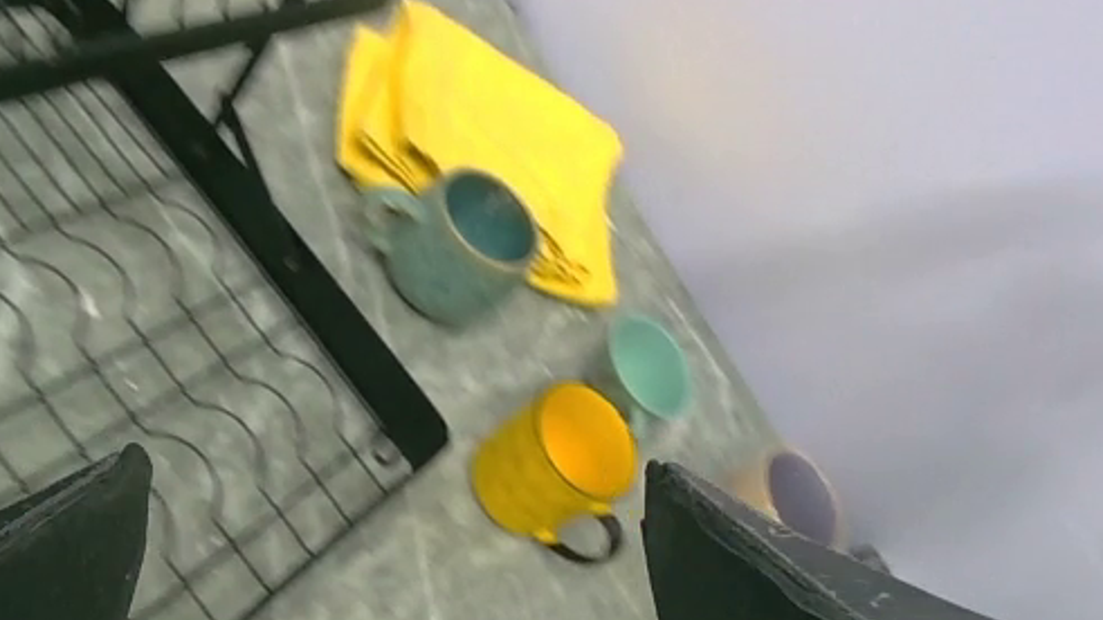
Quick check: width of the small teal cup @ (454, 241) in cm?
Best guess: 11.7 cm.
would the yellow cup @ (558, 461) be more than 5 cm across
Yes
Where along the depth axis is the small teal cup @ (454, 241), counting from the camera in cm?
61.5 cm from the camera.
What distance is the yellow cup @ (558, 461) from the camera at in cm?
The yellow cup @ (558, 461) sits about 56.5 cm away.
